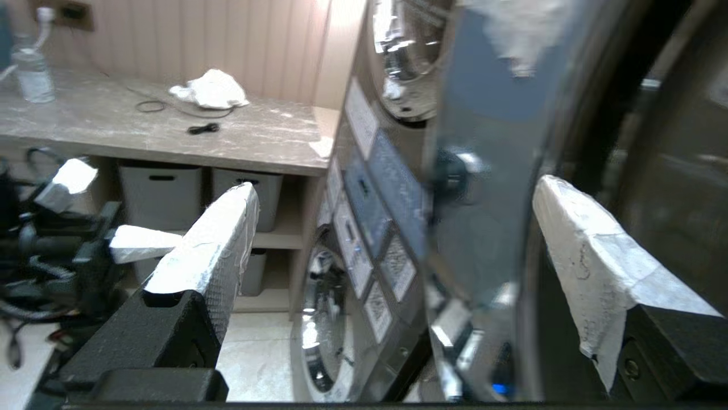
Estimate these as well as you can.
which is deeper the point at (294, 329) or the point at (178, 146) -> the point at (294, 329)
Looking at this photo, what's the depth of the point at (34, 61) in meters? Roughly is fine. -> roughly 1.1 m
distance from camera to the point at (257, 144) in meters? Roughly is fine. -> roughly 1.3 m
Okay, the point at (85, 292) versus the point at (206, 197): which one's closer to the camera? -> the point at (85, 292)
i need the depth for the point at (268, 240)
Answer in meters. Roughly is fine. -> roughly 1.5 m
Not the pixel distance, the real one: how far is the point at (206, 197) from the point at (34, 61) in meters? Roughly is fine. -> roughly 0.6 m
